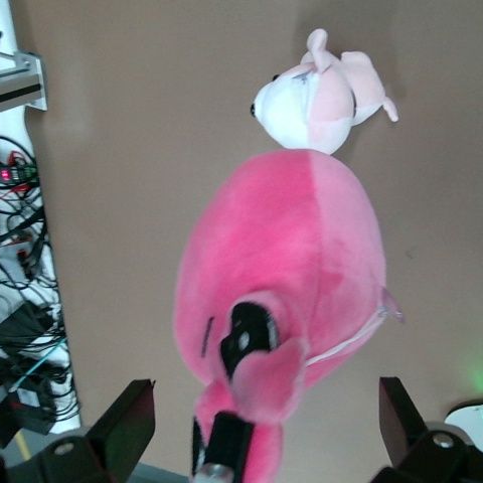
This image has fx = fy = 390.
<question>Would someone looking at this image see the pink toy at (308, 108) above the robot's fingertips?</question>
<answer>yes</answer>
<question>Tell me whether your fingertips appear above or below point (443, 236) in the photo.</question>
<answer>below</answer>
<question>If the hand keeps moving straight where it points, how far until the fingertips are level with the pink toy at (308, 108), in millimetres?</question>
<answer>269 millimetres</answer>
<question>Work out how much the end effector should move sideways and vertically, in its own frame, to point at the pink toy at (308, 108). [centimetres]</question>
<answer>3.0 centimetres right, 17.2 centimetres up</answer>
